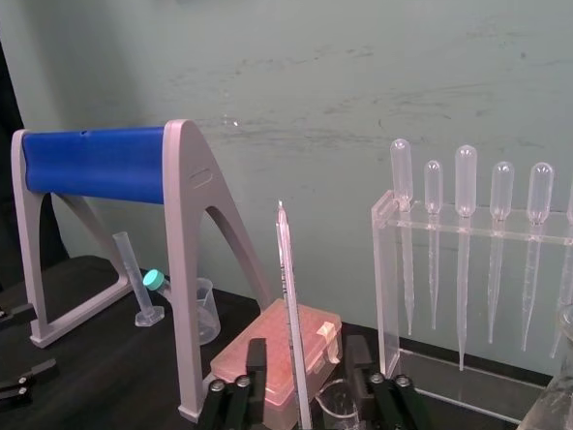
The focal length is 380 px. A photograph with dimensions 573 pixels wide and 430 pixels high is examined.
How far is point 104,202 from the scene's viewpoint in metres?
1.145

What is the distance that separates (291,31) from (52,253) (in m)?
0.956

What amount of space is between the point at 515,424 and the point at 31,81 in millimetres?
1351

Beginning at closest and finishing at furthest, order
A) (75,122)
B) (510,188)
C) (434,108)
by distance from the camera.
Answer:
(510,188) → (434,108) → (75,122)

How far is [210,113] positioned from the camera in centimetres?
79.6

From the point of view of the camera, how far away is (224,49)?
2.344ft

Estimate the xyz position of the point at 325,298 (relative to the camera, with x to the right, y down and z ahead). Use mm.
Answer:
(85, 182, 828)

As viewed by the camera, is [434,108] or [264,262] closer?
[434,108]

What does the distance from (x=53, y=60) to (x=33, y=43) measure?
3.33 inches

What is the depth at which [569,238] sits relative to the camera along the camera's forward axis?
0.254m

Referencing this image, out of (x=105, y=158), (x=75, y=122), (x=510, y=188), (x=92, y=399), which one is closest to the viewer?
(x=510, y=188)

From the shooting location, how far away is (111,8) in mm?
819

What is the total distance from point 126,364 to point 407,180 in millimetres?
391

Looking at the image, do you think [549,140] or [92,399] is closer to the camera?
[92,399]

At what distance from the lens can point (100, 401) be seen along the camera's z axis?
16.18 inches

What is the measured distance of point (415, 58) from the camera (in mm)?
546

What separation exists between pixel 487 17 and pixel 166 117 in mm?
655

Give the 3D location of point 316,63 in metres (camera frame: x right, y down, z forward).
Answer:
(0.050, -0.250, 0.629)

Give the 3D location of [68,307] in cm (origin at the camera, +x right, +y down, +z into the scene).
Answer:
(-35.0, 14.8, 60.4)

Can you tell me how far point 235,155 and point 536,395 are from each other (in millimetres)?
643

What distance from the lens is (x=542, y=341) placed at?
598 mm

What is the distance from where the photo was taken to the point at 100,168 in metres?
0.387

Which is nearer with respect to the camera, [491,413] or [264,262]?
[491,413]
